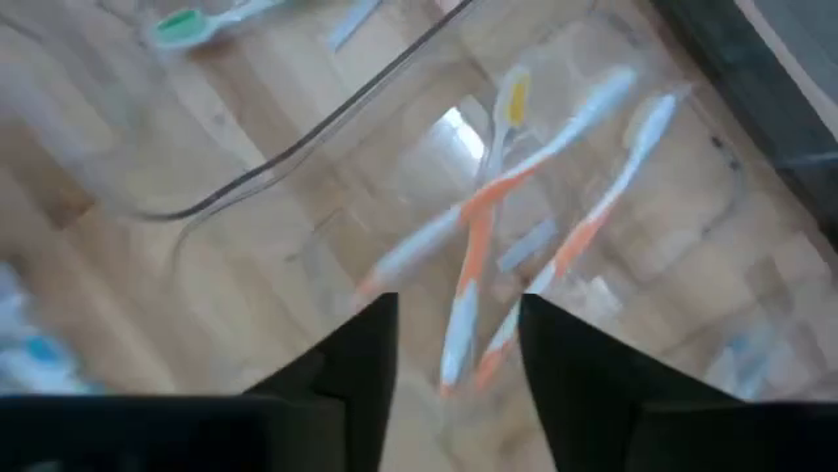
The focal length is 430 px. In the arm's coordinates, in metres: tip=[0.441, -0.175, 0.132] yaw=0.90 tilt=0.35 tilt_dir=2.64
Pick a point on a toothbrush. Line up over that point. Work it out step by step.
Toothbrush: at (423, 241)
Going straight down, the gripper lands at: (451, 266)
Offset right in the image ≈ -0.016 m
Offset up in the image ≈ 0.014 m
Image right, in the arm's axes = (cos(yaw), sin(yaw)) = (cos(0.90), sin(0.90)) = (0.622, 0.783)
Image up, in the arm's axes = (-sin(yaw), cos(yaw)) = (-0.783, 0.622)
Move = offset right * image right + offset up * image up = -0.016 * (0.622, 0.783) + 0.014 * (-0.783, 0.622) = (-0.021, -0.004) m
Target = tip + move = (0.441, -0.175) + (-0.021, -0.004) = (0.420, -0.179) m
Length of the move = sqrt((-0.021)^2 + (-0.004)^2) = 0.021 m
Lined up before the move (within 0.02 m)? 0.021 >= 0.02, so no
